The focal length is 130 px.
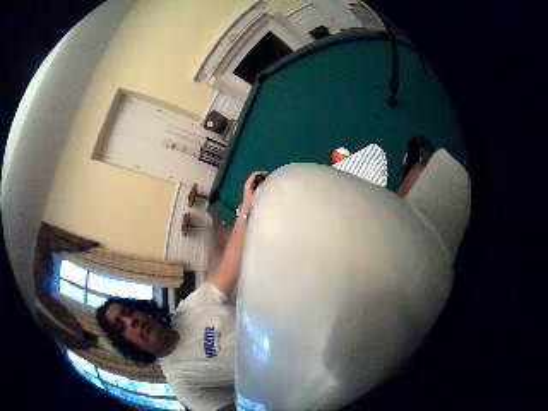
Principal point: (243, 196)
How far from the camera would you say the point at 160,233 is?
2.269 m

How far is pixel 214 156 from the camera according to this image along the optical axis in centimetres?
279.8

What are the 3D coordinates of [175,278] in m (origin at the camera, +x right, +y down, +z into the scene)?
(-1.139, 1.384, 1.859)

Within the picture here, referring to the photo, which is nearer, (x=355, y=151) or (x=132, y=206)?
(x=355, y=151)

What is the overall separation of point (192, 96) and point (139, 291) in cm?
414.3

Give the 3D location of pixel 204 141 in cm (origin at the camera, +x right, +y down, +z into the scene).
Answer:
(-89.8, -130.2, 290.8)

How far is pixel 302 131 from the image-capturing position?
48.8 cm

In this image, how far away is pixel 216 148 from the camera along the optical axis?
2.811 m

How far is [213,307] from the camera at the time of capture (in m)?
0.433

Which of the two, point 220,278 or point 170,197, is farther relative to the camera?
point 170,197

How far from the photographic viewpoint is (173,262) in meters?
2.107

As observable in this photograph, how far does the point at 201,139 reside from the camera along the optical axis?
2.854 metres

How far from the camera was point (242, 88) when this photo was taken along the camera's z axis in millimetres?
2335

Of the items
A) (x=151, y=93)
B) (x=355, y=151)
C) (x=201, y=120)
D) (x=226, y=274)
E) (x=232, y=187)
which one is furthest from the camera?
(x=201, y=120)

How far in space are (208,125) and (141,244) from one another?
2.728m

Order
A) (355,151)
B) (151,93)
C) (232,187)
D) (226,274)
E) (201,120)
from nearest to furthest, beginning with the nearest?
(355,151) < (226,274) < (232,187) < (151,93) < (201,120)

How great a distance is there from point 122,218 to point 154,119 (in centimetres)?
217.3

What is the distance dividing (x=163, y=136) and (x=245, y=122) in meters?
2.420

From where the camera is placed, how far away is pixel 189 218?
2.449 meters

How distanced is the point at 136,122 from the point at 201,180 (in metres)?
2.018

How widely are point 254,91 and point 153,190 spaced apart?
8.237 feet

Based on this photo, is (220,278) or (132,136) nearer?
(220,278)

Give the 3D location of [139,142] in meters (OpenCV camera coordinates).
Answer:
(-2.192, -1.140, 2.230)
